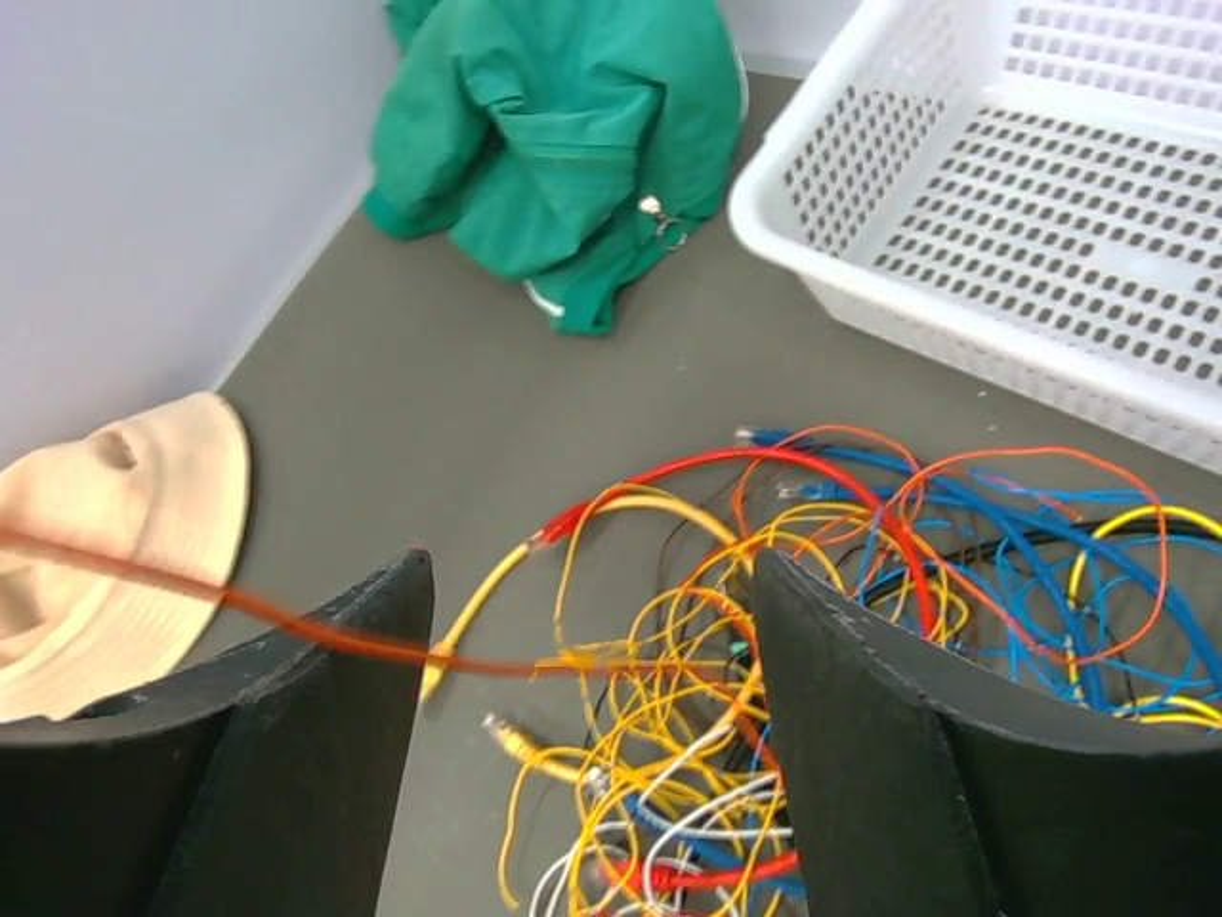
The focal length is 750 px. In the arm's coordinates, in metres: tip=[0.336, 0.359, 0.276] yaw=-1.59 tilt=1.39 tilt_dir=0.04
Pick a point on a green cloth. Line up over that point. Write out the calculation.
Green cloth: at (537, 115)
Spot straight below the gripper: (761, 749)
Gap right in the image ≈ -0.074 m
Gap up in the image ≈ 0.321 m
Image right, in the arm's axes = (cos(yaw), sin(yaw)) = (cos(-1.59), sin(-1.59)) = (-0.019, -1.000)
Image up, in the arm's axes = (-sin(yaw), cos(yaw)) = (1.000, -0.019)
Move = gap right × image right + gap up × image up = -0.074 × (-0.019, -1.000) + 0.321 × (1.000, -0.019) = (0.322, 0.068) m
New position = tip + move = (0.336, 0.359) + (0.322, 0.068) = (0.658, 0.427) m
Distance to move = √(0.322² + 0.068²) = 0.329 m
Lined up before the move (within 0.02 m)? 0.329 ≥ 0.02, so no
